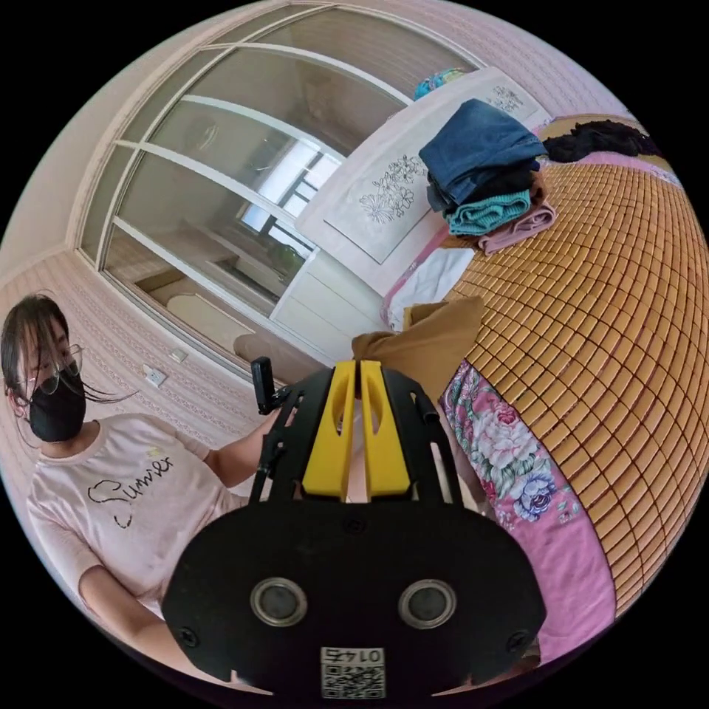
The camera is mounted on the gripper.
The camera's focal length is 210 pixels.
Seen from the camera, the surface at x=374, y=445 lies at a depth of 7.1 cm.
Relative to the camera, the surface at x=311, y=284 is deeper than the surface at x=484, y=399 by 79.2 cm.
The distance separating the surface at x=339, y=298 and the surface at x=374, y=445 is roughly 114.1 cm.
